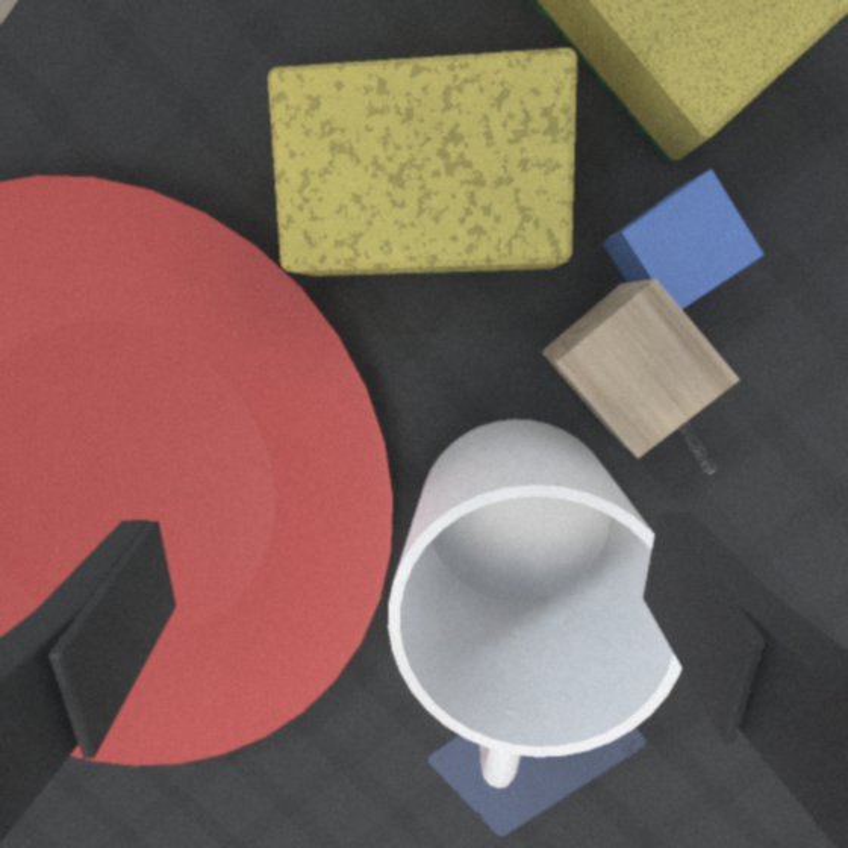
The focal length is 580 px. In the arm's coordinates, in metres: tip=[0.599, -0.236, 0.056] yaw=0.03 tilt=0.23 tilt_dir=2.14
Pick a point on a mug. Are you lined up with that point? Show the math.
Mug: at (527, 598)
Spot straight below the gripper: (445, 435)
Offset right in the image ≈ 0.035 m
Offset up in the image ≈ -0.070 m
Image right, in the arm's axes = (cos(yaw), sin(yaw)) = (cos(0.03), sin(0.03)) = (1.000, 0.030)
Image up, in the arm's axes = (-sin(yaw), cos(yaw)) = (-0.030, 1.000)
Move = offset right · image right + offset up · image up = 0.035 · (1.000, 0.030) + (-0.070) · (-0.030, 1.000) = (0.037, -0.069) m
New position = tip + move = (0.599, -0.236) + (0.037, -0.069) = (0.636, -0.305) m
Distance to move = √(0.037² + (-0.069)²) = 0.078 m
Lined up (within 0.02 m)? 0.078 ≥ 0.02, so no
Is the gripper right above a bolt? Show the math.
Bolt: at (697, 448)
Spot straight below the gripper: (445, 435)
Offset right in the image ≈ 0.098 m
Offset up in the image ≈ -0.003 m
Image right, in the arm's axes = (cos(yaw), sin(yaw)) = (cos(0.03), sin(0.03)) = (1.000, 0.030)
Image up, in the arm's axes = (-sin(yaw), cos(yaw)) = (-0.030, 1.000)
Move = offset right · image right + offset up · image up = 0.098 · (1.000, 0.030) + (-0.003) · (-0.030, 1.000) = (0.098, 0.000) m
New position = tip + move = (0.599, -0.236) + (0.098, 0.000) = (0.697, -0.236) m
Distance to move = √(0.098² + 0.000²) = 0.098 m
Lined up (within 0.02 m)? 0.098 ≥ 0.02, so no
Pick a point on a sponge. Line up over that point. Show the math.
Sponge: at (426, 164)
Spot straight below the gripper: (445, 435)
Offset right in the image ≈ -0.004 m
Offset up in the image ≈ 0.096 m
Image right, in the arm's axes = (cos(yaw), sin(yaw)) = (cos(0.03), sin(0.03)) = (1.000, 0.030)
Image up, in the arm's axes = (-sin(yaw), cos(yaw)) = (-0.030, 1.000)
Move = offset right · image right + offset up · image up = -0.004 · (1.000, 0.030) + 0.096 · (-0.030, 1.000) = (-0.007, 0.096) m
New position = tip + move = (0.599, -0.236) + (-0.007, 0.096) = (0.592, -0.140) m
Distance to move = √((-0.007)² + 0.096²) = 0.096 m
Lined up already (within 0.02 m)? 0.096 ≥ 0.02, so no
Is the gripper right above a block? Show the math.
Block: at (639, 364)
Spot straight below the gripper: (445, 435)
Offset right in the image ≈ 0.063 m
Offset up in the image ≈ 0.034 m
Image right, in the arm's axes = (cos(yaw), sin(yaw)) = (cos(0.03), sin(0.03)) = (1.000, 0.030)
Image up, in the arm's axes = (-sin(yaw), cos(yaw)) = (-0.030, 1.000)
Move = offset right · image right + offset up · image up = 0.063 · (1.000, 0.030) + 0.034 · (-0.030, 1.000) = (0.062, 0.036) m
New position = tip + move = (0.599, -0.236) + (0.062, 0.036) = (0.661, -0.200) m
Distance to move = √(0.062² + 0.036²) = 0.072 m
Lined up (within 0.02 m)? 0.072 ≥ 0.02, so no
